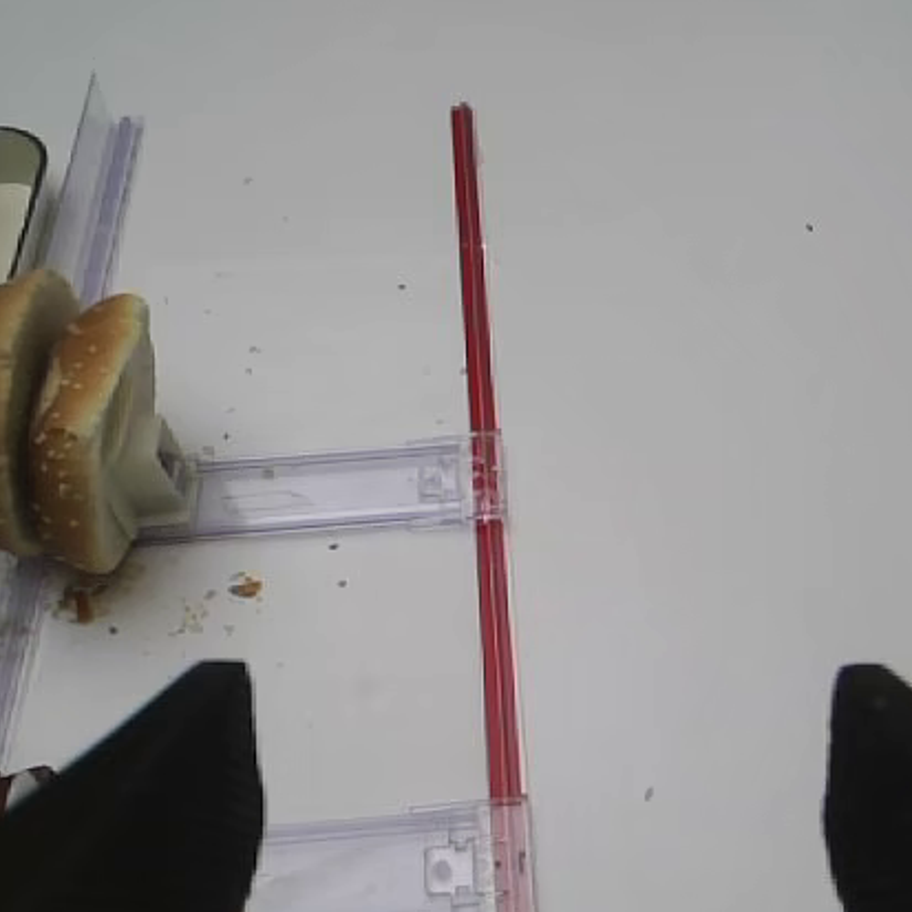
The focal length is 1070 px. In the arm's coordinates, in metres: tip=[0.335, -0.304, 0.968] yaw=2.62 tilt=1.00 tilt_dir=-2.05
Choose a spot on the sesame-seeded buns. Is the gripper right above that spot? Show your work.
Sesame-seeded buns: at (49, 420)
Where the gripper would land: below the image
Error right in the image ≈ -0.133 m
Error up in the image ≈ 0.127 m
Image right, in the arm's axes = (cos(yaw), sin(yaw)) = (cos(2.62), sin(2.62)) = (-0.867, 0.498)
Image up, in the arm's axes = (-sin(yaw), cos(yaw)) = (-0.498, -0.867)
Move = error right × image right + error up × image up = -0.133 × (-0.867, 0.498) + 0.127 × (-0.498, -0.867) = (0.052, -0.176) m
Target = tip + move = (0.335, -0.304) + (0.052, -0.176) = (0.387, -0.480) m
Length of the move = √(0.052² + (-0.176)²) = 0.184 m
Lined up (within 0.02 m)? 0.184 ≥ 0.02, so no
